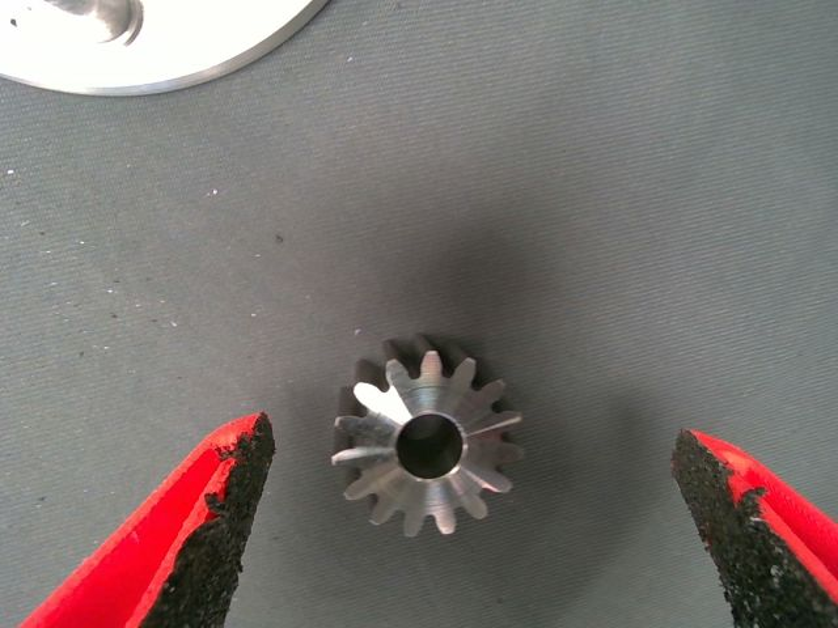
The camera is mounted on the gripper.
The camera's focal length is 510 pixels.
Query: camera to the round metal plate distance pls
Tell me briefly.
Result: I'd estimate 0.11 m.
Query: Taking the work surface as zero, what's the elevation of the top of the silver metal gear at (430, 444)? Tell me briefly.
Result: It reaches 0.02 m.
